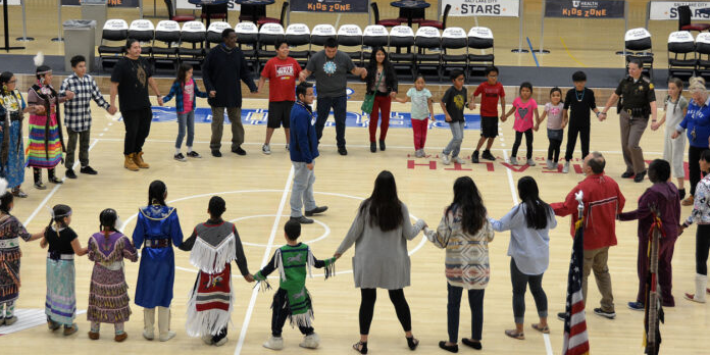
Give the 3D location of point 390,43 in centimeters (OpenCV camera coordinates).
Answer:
(65, -249, 2149)

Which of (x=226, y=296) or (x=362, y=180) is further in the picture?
(x=362, y=180)

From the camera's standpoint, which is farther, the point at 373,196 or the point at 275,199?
the point at 275,199

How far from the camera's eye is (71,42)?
21207 mm

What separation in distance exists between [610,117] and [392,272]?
34.3 ft

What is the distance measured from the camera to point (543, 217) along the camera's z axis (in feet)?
32.1

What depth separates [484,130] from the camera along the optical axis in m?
15.8

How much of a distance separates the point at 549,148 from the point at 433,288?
4848 mm

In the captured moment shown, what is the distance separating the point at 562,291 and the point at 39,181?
6801 millimetres

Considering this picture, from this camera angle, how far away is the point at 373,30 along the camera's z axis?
21.6 meters

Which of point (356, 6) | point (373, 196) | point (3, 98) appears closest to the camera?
point (373, 196)

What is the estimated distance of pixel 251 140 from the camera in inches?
680

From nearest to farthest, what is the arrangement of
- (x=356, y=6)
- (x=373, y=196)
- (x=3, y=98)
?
(x=373, y=196) → (x=3, y=98) → (x=356, y=6)

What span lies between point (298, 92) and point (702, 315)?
491 cm

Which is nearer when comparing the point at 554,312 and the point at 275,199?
the point at 554,312

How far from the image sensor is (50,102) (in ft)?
46.2

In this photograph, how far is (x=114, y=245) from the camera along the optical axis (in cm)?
962

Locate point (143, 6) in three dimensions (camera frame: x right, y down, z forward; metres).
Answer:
(-5.15, -4.15, 28.09)

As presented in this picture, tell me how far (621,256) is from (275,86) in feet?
18.4

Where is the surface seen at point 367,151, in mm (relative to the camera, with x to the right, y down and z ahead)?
(185, -378, 16758)

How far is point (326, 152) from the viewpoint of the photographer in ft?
54.4

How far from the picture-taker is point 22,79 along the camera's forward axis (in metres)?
20.5

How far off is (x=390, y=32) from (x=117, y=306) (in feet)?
42.0
